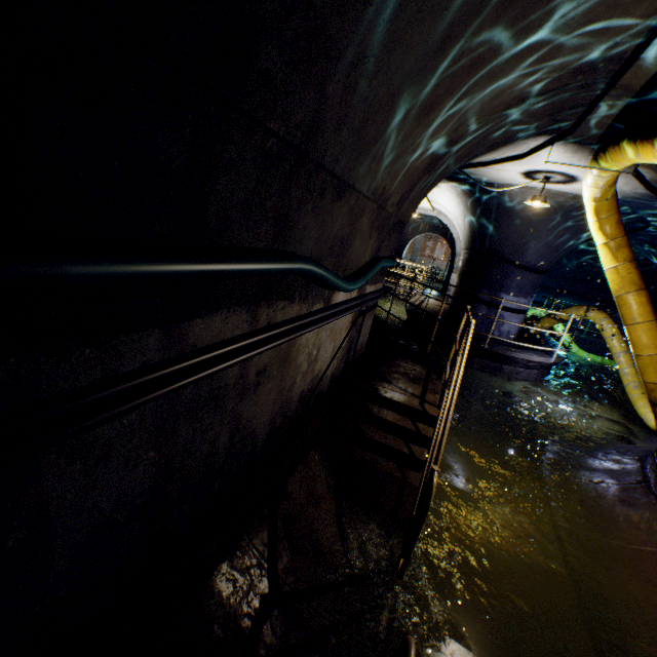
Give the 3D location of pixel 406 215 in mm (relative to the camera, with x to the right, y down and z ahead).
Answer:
(1126, -1648, 4773)

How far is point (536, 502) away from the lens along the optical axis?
4520mm

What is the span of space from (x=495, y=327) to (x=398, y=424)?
23.1 feet

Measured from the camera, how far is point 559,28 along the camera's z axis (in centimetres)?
240

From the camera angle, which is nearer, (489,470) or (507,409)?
(489,470)

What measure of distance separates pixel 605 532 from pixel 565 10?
5.27 metres

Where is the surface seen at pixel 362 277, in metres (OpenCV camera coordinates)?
(0.38, -0.56, 3.63)

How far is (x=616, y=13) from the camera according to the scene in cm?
235

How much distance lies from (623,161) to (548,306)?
1483 cm

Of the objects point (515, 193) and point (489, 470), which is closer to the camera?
point (489, 470)

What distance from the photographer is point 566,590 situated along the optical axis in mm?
3314

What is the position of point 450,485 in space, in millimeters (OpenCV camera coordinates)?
(1652, 2126, 4461)

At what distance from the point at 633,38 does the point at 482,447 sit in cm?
526

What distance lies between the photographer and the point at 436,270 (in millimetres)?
36344

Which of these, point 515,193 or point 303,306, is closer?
point 303,306

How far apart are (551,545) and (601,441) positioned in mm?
3736

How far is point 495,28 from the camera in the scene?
215 centimetres

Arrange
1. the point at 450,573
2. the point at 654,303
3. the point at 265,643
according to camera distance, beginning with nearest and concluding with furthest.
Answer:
the point at 265,643 < the point at 450,573 < the point at 654,303

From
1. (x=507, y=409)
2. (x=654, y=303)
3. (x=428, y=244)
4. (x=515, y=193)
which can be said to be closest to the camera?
(x=507, y=409)

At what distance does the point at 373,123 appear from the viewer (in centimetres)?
222

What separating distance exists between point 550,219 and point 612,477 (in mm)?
5925

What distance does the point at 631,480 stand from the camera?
4812 mm

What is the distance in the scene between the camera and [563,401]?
7.82 metres
